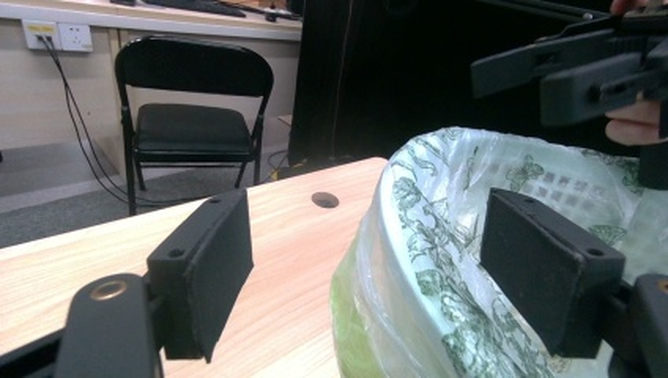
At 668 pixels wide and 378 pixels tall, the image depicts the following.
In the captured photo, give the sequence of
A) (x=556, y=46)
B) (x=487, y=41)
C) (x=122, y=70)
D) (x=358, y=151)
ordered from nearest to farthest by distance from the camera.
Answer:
(x=556, y=46)
(x=122, y=70)
(x=487, y=41)
(x=358, y=151)

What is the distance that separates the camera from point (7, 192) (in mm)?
1342

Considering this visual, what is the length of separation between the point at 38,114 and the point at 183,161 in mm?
571

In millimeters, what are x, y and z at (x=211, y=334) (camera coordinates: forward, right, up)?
(65, -24, -28)

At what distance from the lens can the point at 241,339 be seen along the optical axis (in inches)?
13.77

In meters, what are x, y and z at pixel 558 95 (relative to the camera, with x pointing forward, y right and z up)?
(0.157, 0.103, 0.043)

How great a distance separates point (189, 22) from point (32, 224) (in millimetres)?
961

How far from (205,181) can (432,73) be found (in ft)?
3.886

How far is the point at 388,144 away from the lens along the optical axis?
5.597 feet

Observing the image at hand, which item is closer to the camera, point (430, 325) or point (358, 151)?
point (430, 325)

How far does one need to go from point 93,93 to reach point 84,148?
0.969 ft

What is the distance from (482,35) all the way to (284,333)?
1309 mm

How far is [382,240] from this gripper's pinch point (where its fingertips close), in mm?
17

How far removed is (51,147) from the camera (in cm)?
163.1

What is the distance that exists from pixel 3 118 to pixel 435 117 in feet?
5.212

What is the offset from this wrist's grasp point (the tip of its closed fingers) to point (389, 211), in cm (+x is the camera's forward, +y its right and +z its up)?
(1.6, 1.1, -0.1)

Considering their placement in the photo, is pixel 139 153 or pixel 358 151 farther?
pixel 358 151

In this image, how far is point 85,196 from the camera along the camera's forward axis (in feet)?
4.671

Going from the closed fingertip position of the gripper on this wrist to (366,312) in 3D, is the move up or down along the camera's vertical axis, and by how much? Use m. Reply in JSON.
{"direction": "down", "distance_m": 0.037}

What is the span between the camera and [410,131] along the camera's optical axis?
159.2 centimetres

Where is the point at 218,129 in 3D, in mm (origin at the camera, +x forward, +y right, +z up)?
(1261, -429, 220)

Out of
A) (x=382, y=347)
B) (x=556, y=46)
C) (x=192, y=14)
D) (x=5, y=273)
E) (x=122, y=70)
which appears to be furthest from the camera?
(x=192, y=14)

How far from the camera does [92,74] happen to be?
48.67 inches

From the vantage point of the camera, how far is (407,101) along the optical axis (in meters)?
1.570

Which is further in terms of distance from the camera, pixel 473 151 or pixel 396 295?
pixel 473 151

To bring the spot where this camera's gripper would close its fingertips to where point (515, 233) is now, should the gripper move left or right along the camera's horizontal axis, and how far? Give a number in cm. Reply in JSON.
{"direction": "right", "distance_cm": 3.6}

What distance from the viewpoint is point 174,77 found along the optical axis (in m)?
0.992
